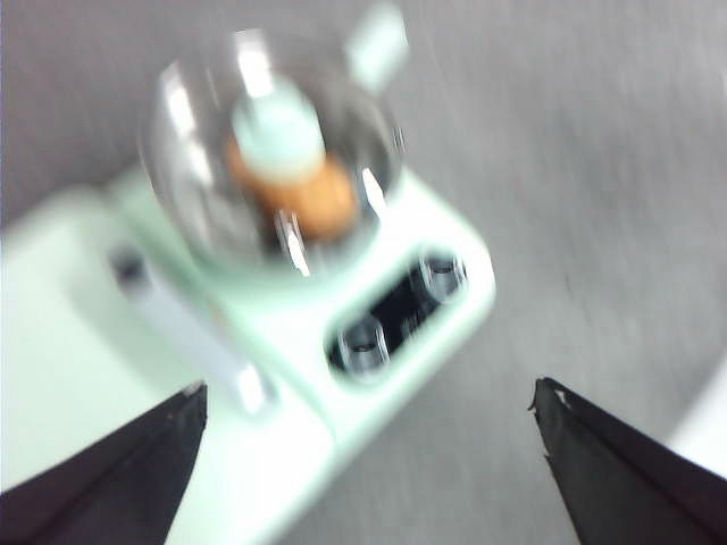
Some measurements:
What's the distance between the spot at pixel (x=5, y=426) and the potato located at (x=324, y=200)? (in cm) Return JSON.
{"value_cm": 23.3}

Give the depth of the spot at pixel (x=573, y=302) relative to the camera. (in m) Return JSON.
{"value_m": 0.472}

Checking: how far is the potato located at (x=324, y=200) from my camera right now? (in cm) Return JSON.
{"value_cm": 32.5}

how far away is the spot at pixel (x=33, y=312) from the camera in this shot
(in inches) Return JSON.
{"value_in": 12.9}

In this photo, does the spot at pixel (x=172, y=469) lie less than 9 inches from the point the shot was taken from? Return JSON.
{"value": true}

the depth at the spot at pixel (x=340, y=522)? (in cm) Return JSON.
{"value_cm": 39.3}

